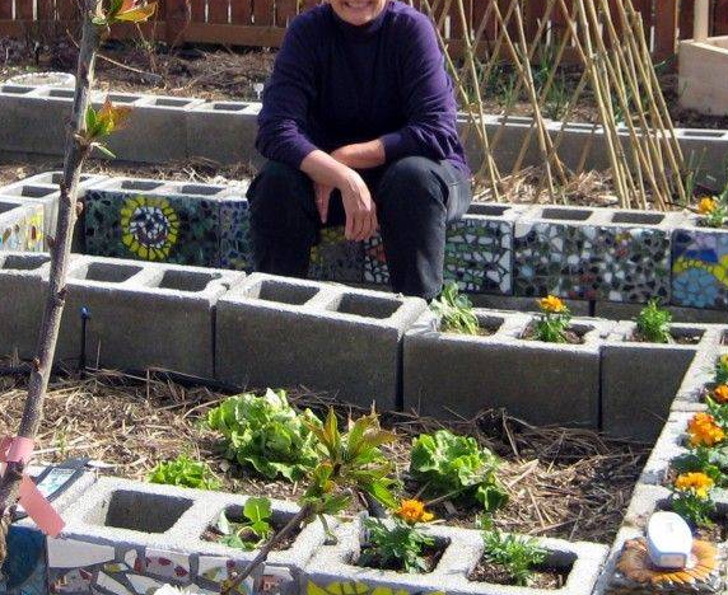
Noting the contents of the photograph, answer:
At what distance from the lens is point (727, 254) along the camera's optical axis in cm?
478

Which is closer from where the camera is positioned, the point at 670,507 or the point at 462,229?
the point at 670,507

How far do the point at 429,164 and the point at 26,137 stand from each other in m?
2.51

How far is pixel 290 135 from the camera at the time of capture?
466 cm

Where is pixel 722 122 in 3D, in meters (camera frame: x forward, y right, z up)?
(7.17, 1.53, 0.75)

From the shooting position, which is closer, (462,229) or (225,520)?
(225,520)

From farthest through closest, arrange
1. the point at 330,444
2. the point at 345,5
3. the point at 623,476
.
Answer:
the point at 345,5 → the point at 623,476 → the point at 330,444

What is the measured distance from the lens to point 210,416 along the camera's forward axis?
12.7ft

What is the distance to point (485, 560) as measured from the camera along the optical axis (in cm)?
297

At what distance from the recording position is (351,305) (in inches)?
167

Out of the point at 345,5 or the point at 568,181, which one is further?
the point at 568,181

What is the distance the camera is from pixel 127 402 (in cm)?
419

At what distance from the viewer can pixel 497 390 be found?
403cm

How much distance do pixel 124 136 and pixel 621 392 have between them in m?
2.98

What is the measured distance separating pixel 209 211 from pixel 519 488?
183 centimetres

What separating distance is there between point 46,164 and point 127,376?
97.6 inches

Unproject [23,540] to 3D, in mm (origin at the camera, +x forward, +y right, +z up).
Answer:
(3036, -618, -442)

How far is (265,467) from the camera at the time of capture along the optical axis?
3714 millimetres

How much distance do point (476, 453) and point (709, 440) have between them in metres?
0.60

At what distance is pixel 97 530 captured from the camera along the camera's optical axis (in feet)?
9.84

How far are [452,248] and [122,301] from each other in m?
1.16

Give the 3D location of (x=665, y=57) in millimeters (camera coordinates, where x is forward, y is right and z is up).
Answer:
(8419, 1515, 1208)

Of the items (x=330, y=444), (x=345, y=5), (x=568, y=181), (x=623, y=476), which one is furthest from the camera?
(x=568, y=181)
